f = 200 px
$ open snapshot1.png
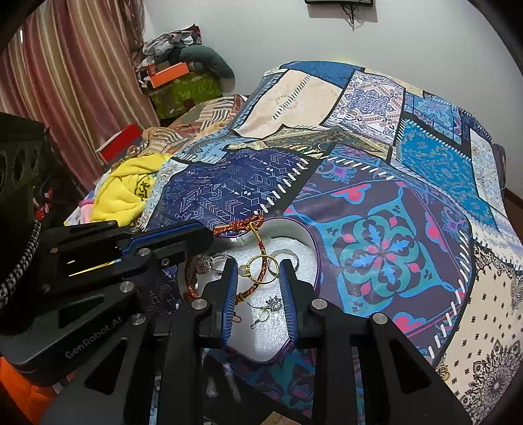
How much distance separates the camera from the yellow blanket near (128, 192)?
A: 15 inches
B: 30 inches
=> A: 15 inches
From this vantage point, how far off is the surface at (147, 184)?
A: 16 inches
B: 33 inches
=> A: 16 inches
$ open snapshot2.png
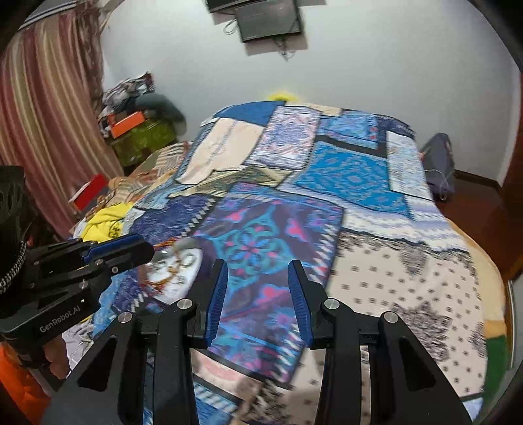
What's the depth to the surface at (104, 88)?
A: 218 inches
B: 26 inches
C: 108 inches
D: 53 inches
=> D: 53 inches
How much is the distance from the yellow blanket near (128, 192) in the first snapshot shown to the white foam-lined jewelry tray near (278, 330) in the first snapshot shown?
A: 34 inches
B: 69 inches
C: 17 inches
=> C: 17 inches
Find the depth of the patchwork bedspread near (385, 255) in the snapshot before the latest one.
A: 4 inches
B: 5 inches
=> B: 5 inches
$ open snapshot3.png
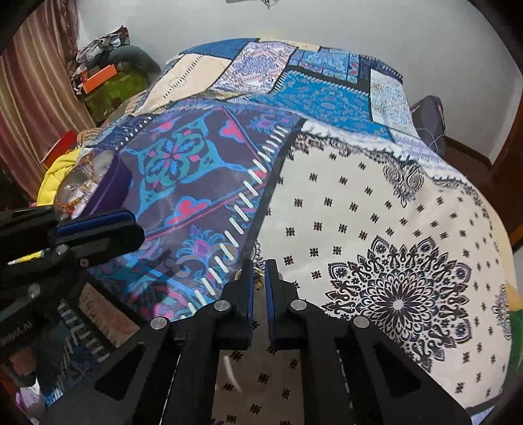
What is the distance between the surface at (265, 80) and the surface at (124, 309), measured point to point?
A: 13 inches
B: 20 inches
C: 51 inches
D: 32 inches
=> B: 20 inches
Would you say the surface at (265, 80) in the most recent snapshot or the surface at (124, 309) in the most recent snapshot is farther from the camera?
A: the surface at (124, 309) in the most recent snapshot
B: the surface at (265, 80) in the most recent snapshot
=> B: the surface at (265, 80) in the most recent snapshot
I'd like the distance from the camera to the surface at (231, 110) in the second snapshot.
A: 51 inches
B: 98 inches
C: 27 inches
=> C: 27 inches
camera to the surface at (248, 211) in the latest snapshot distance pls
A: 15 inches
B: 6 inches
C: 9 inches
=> B: 6 inches
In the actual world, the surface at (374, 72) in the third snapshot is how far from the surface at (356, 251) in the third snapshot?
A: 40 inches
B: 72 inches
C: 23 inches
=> C: 23 inches
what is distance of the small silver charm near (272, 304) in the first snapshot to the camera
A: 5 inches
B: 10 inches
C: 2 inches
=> A: 5 inches
